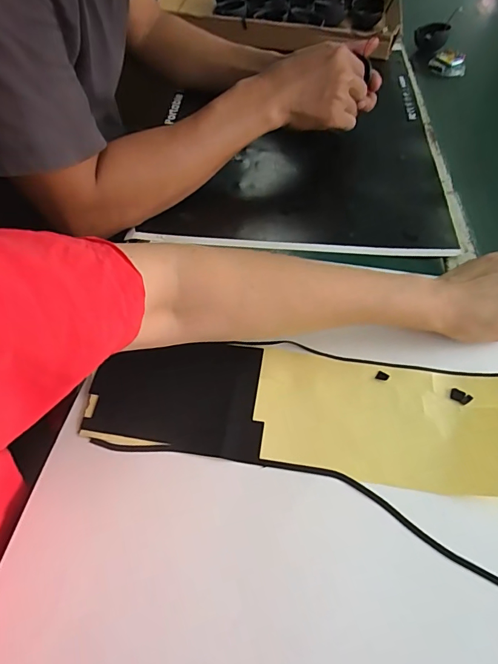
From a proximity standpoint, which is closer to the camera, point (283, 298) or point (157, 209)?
point (283, 298)

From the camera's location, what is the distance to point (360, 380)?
0.373 m

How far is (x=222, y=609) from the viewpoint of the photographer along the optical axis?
0.950ft

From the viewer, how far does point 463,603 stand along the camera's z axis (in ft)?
0.912

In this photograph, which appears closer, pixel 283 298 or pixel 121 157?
pixel 283 298

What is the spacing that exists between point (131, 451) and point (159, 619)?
0.114m

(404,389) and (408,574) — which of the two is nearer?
(408,574)

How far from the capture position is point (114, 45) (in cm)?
50.6

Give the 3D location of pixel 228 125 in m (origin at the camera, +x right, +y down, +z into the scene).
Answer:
(-0.023, -0.226, 0.464)

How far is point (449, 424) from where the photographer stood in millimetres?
347

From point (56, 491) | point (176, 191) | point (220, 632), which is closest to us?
point (220, 632)

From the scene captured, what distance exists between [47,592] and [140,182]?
36.0cm

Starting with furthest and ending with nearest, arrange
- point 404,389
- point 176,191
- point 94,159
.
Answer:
point 176,191, point 94,159, point 404,389

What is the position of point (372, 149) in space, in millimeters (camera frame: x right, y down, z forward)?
(181, -265, 618)

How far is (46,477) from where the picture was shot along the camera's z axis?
31.7 centimetres

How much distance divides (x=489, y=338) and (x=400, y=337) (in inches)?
3.00

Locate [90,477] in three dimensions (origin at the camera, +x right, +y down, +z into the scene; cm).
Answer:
(-11.9, 10.9, 32.0)

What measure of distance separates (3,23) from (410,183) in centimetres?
45.6

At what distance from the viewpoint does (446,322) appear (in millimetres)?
365

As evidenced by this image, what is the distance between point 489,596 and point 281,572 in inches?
5.37

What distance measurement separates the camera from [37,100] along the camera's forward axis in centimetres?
34.1

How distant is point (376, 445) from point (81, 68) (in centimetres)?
46.2

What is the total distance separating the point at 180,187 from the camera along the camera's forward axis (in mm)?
459
